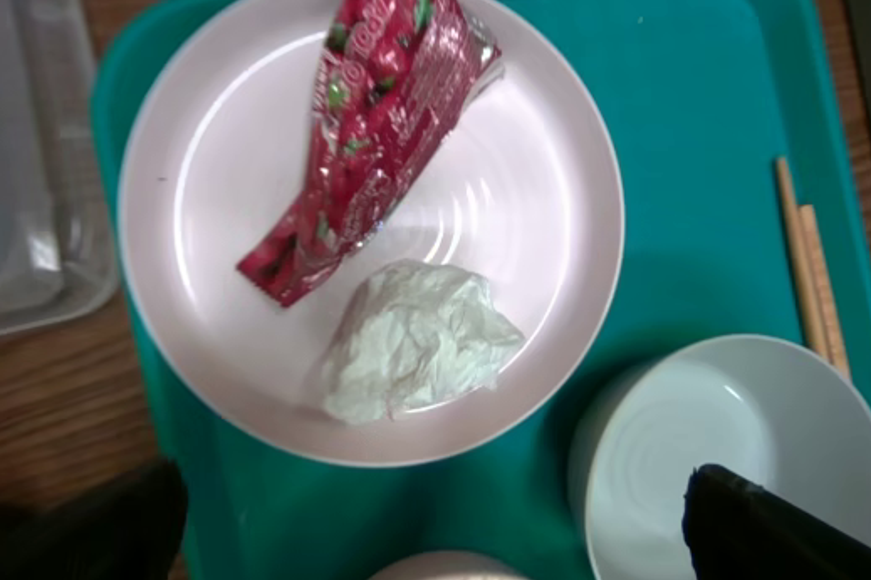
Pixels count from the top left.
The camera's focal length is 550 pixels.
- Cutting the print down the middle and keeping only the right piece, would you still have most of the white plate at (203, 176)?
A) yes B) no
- B
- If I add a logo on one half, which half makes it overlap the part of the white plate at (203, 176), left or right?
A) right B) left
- B
